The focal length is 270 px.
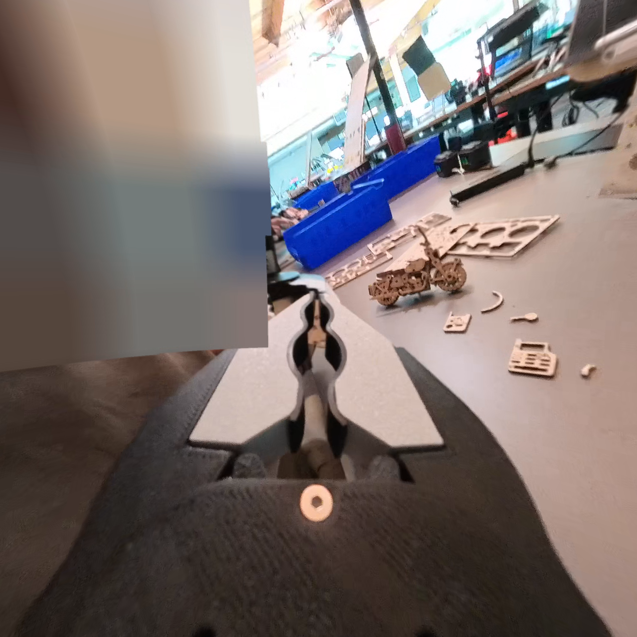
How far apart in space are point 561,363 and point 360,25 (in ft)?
6.362

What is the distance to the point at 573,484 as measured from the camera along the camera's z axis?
5.78 inches

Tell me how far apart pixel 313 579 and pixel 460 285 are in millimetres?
346

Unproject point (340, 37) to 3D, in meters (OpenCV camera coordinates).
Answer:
(0.410, -5.148, 4.893)

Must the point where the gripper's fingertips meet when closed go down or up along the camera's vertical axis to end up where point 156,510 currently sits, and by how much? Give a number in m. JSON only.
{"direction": "down", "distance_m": 0.052}

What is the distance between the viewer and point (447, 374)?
24.5cm

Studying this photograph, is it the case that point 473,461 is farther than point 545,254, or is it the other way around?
point 545,254

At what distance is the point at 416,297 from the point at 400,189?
0.732 metres

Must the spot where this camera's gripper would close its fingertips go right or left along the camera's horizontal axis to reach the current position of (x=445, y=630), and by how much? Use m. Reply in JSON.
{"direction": "right", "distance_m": 0.018}

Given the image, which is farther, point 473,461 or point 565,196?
point 565,196

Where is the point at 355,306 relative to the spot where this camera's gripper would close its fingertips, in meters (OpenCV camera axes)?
(0.062, -0.006, 0.289)

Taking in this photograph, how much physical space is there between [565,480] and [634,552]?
3.4cm

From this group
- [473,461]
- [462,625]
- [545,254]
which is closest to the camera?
[462,625]

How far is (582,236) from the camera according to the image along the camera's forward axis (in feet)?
0.985

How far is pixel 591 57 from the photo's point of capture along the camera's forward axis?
1.113 ft

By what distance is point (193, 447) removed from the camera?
0.063m

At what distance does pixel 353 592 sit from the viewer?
0.131 feet

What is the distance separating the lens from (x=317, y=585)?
0.041 metres

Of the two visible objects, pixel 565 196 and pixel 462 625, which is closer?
pixel 462 625

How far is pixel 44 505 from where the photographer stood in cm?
13.7

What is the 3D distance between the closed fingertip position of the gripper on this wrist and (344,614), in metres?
0.128

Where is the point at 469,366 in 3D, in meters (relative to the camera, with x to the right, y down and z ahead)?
(0.136, 0.043, 0.240)

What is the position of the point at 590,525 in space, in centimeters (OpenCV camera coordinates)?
(13.5, 10.3, 13.3)

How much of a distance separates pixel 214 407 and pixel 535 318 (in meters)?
0.286

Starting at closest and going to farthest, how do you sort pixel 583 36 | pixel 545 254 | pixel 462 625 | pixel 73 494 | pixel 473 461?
1. pixel 462 625
2. pixel 473 461
3. pixel 73 494
4. pixel 545 254
5. pixel 583 36

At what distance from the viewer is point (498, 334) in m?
0.252
